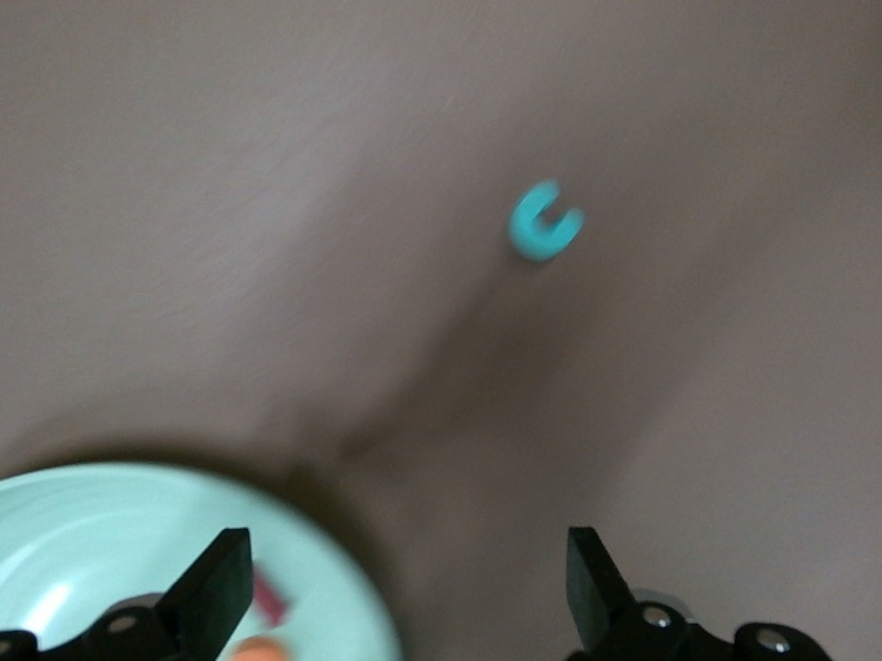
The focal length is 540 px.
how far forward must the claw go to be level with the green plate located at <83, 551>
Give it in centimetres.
roughly 3.2 cm
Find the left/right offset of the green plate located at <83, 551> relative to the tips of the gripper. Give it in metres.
0.125 m left
